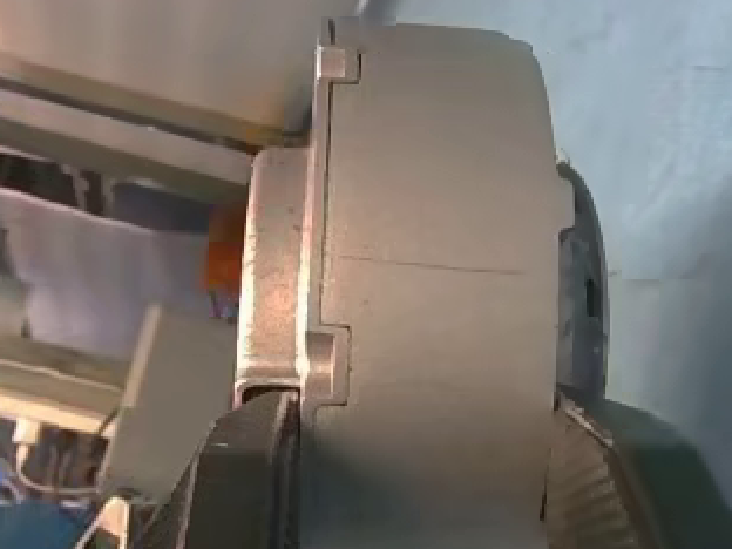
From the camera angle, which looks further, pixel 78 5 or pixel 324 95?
pixel 78 5

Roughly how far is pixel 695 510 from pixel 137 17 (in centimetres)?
94.0

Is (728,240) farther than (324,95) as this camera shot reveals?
Yes

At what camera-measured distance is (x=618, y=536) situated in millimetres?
74

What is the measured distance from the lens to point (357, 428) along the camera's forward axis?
0.297 ft

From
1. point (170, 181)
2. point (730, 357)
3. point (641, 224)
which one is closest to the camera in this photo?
point (730, 357)

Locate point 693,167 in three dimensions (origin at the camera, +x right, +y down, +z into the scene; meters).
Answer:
(0.067, -0.022, 0.194)

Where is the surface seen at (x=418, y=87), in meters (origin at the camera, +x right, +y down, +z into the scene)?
(0.006, -0.021, 0.109)

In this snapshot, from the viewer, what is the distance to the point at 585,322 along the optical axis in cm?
10.2

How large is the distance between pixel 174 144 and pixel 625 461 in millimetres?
1070

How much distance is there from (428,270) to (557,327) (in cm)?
1.4

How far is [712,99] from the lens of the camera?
0.19 m

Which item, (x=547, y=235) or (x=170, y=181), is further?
(x=170, y=181)

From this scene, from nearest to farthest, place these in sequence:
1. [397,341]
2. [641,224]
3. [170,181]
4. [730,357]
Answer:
1. [397,341]
2. [730,357]
3. [641,224]
4. [170,181]

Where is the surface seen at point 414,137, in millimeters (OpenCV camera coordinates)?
(5, -15, 103)

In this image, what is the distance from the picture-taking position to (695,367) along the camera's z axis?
172mm

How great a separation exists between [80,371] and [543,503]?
3.341ft

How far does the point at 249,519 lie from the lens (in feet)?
0.24

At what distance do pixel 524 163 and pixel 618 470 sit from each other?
3.8 centimetres

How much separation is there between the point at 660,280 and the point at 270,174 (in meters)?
0.11

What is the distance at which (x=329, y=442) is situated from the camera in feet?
0.30

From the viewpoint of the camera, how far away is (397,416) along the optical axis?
91 mm

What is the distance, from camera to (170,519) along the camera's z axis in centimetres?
7.4
